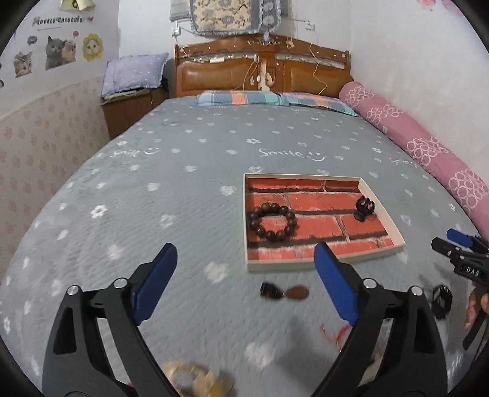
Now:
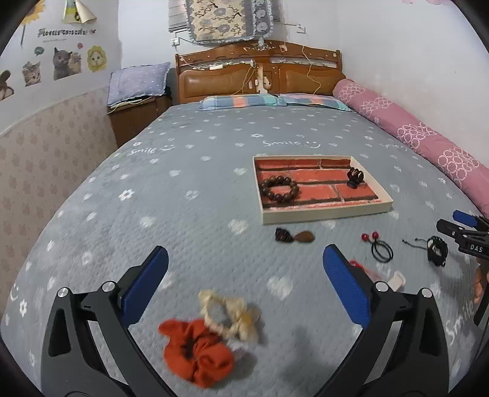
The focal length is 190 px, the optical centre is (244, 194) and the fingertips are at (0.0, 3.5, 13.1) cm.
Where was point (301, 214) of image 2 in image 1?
[294, 264]
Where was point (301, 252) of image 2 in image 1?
[290, 313]
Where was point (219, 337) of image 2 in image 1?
out of view
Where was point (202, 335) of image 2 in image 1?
out of view
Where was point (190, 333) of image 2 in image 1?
out of view
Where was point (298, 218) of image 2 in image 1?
[291, 267]
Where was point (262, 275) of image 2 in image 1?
[240, 340]
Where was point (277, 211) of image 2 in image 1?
[266, 261]
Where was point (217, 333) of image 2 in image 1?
out of view
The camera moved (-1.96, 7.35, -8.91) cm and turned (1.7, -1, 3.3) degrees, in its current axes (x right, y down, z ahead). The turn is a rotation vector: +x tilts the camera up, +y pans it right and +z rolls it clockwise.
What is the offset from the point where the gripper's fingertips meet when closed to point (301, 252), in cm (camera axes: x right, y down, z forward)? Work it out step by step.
Same point in image 1: (290, 313)
Lens distortion: too large to triangulate
Estimated depth ≈ 31.2 cm
Right of the camera ≈ 10.1 cm
Down from the camera ≈ 10.2 cm
Offset = (right, down, depth) − fingertips = (10.1, 10.2, 31.2) − (0.0, 3.5, 13.1) = (10.1, 6.7, 18.1) cm
Would closing now pinch that exact spot? no
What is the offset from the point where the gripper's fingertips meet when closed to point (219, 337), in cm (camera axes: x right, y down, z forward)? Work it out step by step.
Same point in image 1: out of view, so can't triangulate
Estimated depth ≈ 19.0 cm
Right of the camera ≈ -3.2 cm
Down from the camera ≈ 18.4 cm
Offset = (right, down, depth) − fingertips = (-3.2, 18.4, 19.0) − (0.0, 3.5, 13.1) = (-3.2, 14.9, 5.9) cm
Would closing now pinch that exact spot? no
